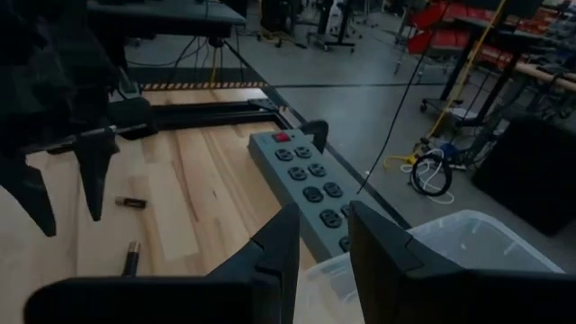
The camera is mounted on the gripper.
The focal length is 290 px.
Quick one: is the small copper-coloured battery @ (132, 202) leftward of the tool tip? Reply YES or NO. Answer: YES
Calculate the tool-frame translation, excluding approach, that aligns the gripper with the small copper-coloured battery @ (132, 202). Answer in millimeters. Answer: 237 to the left, 144 down
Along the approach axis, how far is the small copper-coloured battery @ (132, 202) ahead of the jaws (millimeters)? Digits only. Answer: 273
